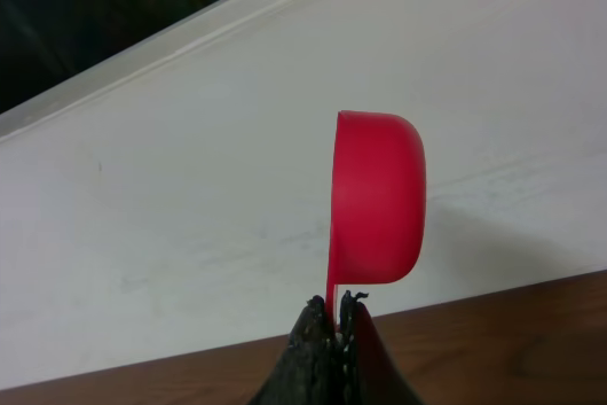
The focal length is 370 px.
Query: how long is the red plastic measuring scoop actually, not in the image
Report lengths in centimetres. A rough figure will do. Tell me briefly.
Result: My estimate is 5 cm.
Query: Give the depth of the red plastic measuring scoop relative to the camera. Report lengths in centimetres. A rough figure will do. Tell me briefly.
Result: Somewhere near 9 cm.
